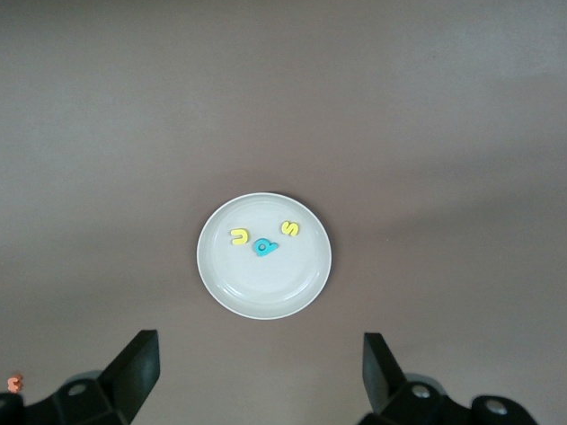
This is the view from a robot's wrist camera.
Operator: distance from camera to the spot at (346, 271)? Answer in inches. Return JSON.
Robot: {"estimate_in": 21.2}
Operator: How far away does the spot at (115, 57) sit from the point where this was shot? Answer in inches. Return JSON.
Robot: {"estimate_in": 18.6}
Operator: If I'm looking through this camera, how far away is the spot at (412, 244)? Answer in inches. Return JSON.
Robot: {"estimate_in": 20.7}
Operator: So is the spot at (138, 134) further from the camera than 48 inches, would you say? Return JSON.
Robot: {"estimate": false}
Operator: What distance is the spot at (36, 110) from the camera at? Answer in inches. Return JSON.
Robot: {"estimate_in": 19.4}
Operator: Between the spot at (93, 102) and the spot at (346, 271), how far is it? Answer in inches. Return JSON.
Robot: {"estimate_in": 17.4}
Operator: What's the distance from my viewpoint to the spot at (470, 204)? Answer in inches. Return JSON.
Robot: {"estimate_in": 20.0}
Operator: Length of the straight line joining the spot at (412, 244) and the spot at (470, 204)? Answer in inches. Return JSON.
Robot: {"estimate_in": 4.0}
